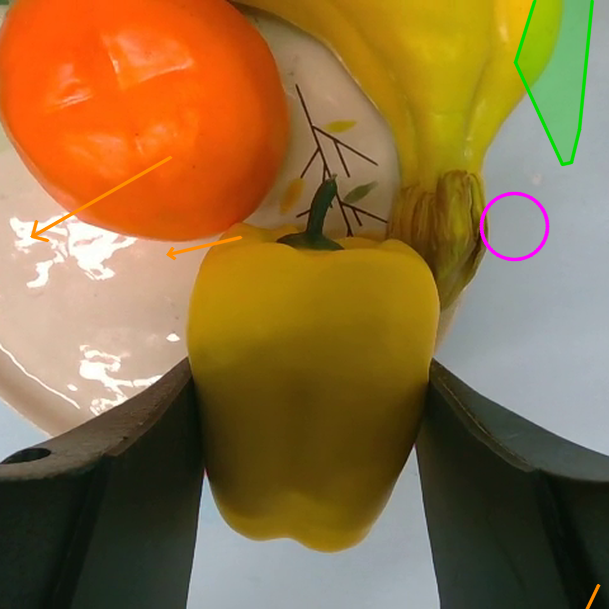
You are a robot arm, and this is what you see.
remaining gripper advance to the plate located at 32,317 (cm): 3.2
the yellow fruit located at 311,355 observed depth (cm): 11.1
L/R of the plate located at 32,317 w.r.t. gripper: left
